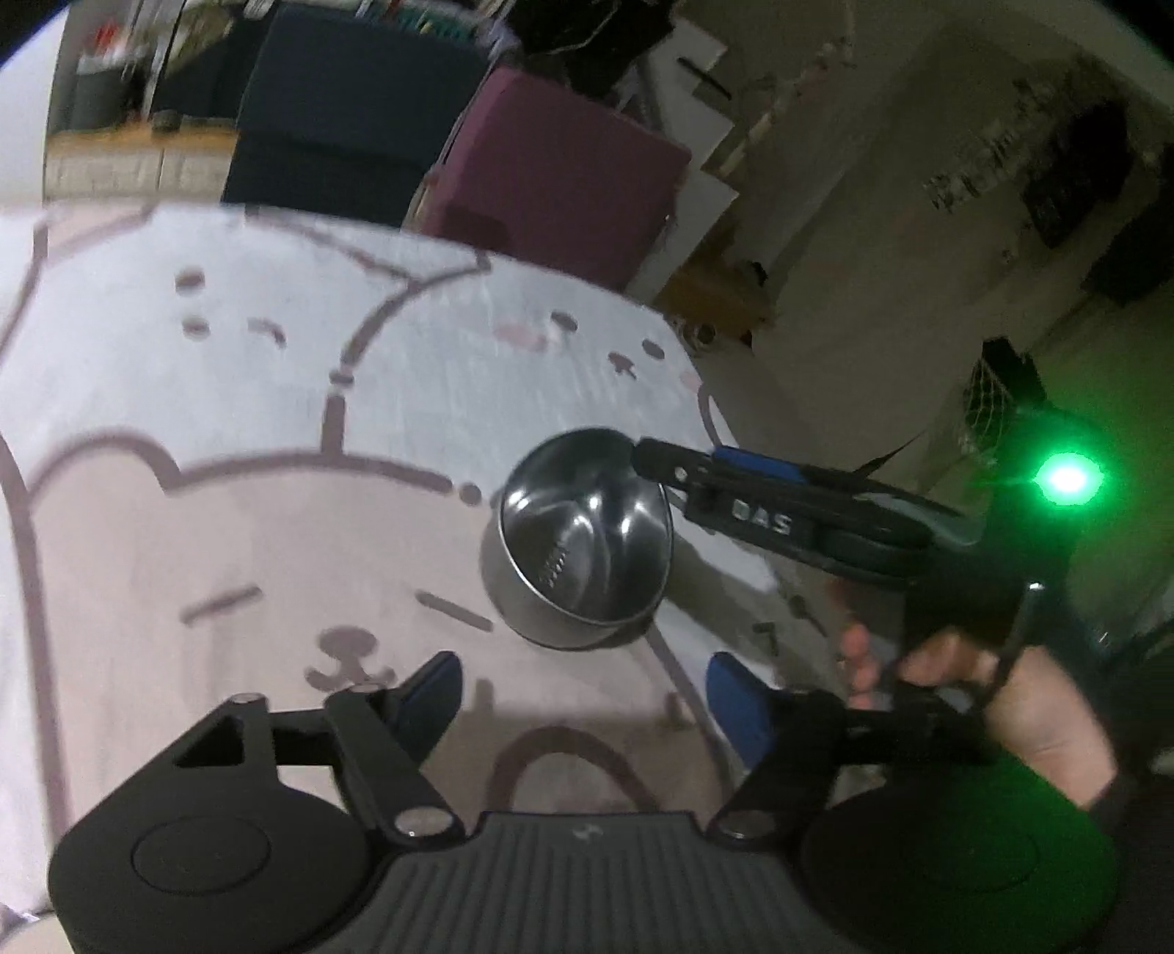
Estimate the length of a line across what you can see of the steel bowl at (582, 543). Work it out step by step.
True span ≈ 9.1 cm
Edge pixels: (529, 454), (622, 628)
Span in pixels = sqrt((622 - 529)^2 + (628 - 454)^2) = 197 px
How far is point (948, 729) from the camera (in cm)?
7.9
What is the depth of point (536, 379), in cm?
35.5
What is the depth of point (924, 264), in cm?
190.6
